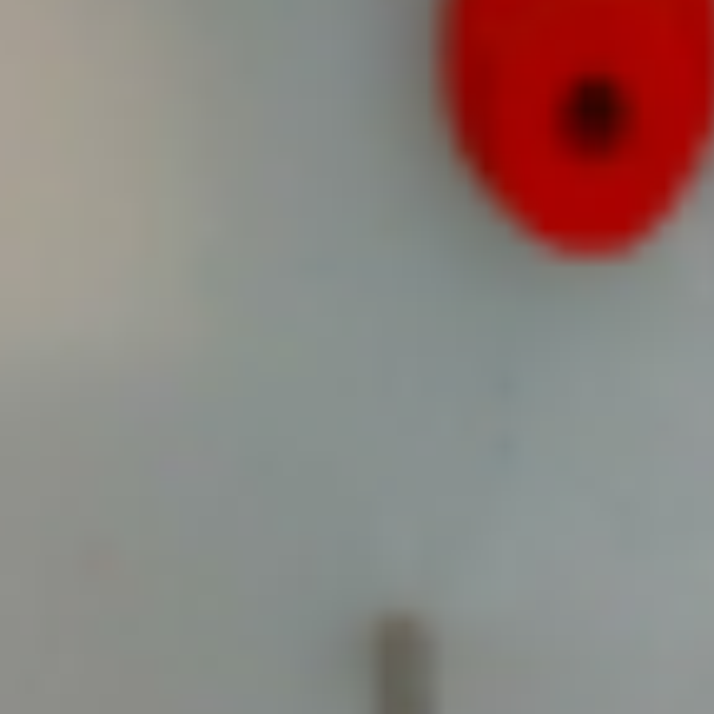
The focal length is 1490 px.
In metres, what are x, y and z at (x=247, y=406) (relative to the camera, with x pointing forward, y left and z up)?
(0.330, 0.024, -0.011)

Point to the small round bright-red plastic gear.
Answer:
(585,49)

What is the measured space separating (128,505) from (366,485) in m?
0.057

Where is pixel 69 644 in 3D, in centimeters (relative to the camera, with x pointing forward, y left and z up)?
(36.9, 7.2, -7.2)

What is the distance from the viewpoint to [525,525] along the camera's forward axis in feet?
1.109

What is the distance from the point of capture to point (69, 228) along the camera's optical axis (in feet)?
1.044

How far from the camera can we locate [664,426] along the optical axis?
1.056 ft

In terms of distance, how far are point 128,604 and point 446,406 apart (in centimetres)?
9.6

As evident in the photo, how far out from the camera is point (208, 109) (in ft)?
0.992

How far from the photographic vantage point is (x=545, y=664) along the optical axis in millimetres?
355

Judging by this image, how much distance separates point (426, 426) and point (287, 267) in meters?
0.047

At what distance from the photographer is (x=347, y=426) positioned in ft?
1.081

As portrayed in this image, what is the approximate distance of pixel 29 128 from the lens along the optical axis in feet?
1.014

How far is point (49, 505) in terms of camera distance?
0.351 m

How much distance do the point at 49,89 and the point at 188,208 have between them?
0.039 meters
